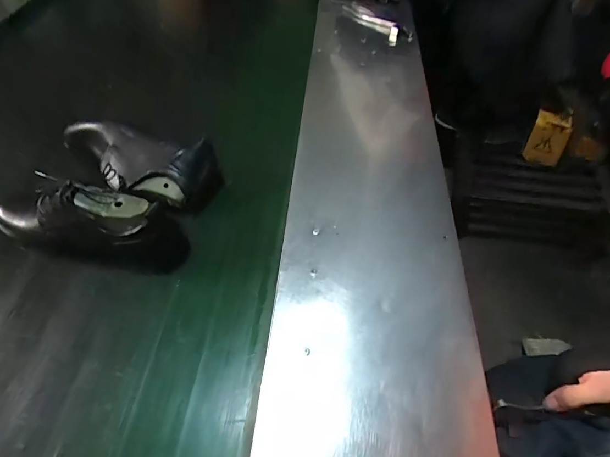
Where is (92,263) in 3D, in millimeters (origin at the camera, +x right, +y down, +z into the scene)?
(-278, 46, 489)

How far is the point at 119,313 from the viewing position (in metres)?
0.451

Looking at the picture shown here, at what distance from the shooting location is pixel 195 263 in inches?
19.53

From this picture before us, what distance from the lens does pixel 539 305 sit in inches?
53.39

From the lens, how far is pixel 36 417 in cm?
38.8

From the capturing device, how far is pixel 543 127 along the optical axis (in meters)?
1.112

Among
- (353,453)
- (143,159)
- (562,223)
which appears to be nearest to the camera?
(353,453)

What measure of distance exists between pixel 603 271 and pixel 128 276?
151.1cm

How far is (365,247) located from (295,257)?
0.092 m

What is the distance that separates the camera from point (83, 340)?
1.432ft

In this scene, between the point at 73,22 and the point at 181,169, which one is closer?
the point at 181,169

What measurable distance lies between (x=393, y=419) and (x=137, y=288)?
0.335m

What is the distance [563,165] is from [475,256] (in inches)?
16.00

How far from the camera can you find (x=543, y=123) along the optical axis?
1.104 m

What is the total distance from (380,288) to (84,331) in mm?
355

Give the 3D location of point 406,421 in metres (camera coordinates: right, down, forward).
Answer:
(0.095, 0.180, 0.347)

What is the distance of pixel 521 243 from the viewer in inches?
52.64

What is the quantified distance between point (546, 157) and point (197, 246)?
3.836 ft

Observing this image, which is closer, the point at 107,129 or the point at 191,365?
the point at 191,365

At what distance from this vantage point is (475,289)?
1398mm

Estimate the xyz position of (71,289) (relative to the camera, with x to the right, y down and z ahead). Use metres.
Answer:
(-0.299, 0.079, 0.480)

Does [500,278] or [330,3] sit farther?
[500,278]

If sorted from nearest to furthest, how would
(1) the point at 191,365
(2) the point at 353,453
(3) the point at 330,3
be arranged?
(2) the point at 353,453 → (1) the point at 191,365 → (3) the point at 330,3
